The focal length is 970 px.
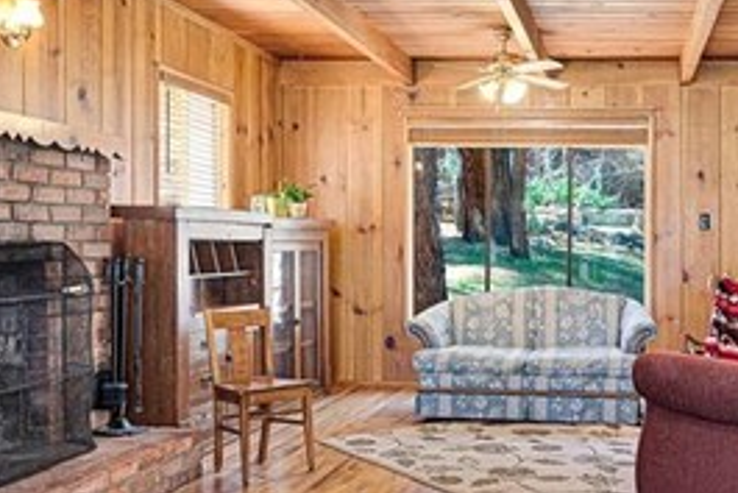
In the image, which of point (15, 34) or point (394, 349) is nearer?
point (15, 34)

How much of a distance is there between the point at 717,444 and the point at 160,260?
301cm

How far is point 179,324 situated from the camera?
17.0ft

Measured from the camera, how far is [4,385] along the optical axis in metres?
4.04

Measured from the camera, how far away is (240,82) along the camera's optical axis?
7.13m

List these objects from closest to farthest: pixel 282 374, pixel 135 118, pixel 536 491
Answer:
pixel 536 491, pixel 135 118, pixel 282 374

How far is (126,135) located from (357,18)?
1651 mm

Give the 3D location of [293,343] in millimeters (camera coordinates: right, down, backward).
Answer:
(-527, 709, -7015)

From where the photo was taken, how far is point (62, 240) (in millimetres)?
4546

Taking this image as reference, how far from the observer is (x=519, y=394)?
6.23 m

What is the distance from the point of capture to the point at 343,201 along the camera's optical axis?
787cm

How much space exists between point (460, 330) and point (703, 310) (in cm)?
196

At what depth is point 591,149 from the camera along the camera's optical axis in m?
7.63

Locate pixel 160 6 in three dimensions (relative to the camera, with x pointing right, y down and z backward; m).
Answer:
(-1.22, -1.41, -5.92)

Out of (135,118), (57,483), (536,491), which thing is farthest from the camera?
(135,118)

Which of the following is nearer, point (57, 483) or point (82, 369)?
point (57, 483)

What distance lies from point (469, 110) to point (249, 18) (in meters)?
1.99

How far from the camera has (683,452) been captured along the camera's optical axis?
3.64 metres

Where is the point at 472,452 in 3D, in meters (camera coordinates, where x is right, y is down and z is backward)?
(0.58, 1.15, -5.29)

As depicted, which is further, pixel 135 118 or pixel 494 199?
pixel 494 199

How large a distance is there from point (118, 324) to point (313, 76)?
11.2 ft

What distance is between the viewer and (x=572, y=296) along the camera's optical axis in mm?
6807

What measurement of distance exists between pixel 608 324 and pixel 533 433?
121cm
